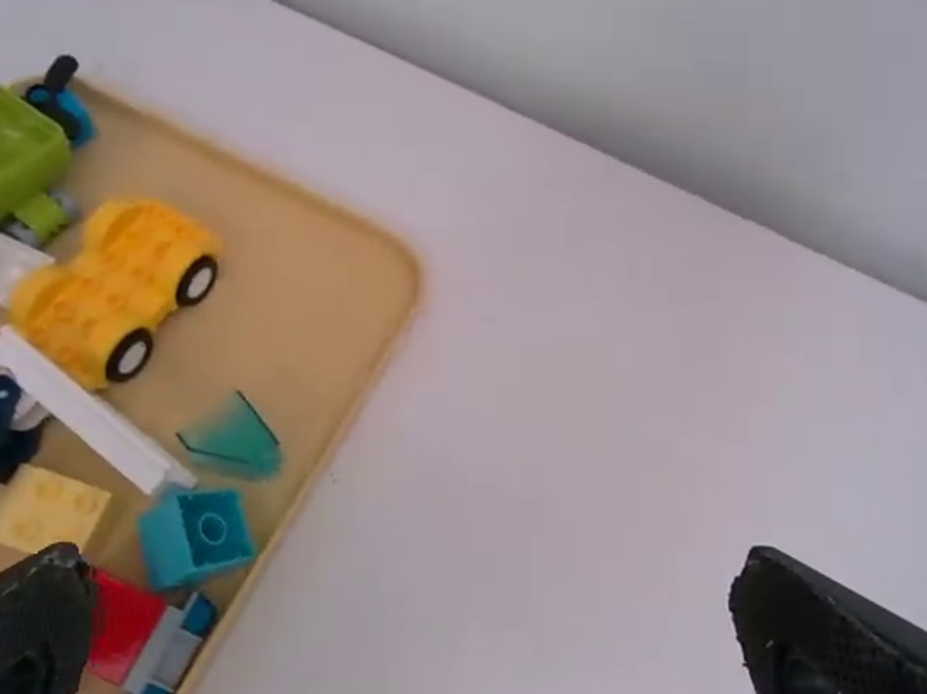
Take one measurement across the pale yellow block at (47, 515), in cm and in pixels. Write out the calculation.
Real size: about 4.2 cm
Endpoints: (0, 499), (94, 531)
Size in the image = sqrt((94 - 0)^2 + (531 - 499)^2) = 99 px
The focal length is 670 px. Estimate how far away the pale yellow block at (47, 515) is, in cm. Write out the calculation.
Distance from the camera = focal length * real size / size in the image = 670 * 4.2 / 99 = 28.4 cm
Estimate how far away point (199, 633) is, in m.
0.262
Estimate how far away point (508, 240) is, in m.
0.374
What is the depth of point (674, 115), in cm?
39.8
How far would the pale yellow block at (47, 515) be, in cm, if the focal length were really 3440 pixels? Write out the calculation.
Distance from the camera = focal length * real size / size in the image = 3440 * 4.2 / 99 = 145.9 cm
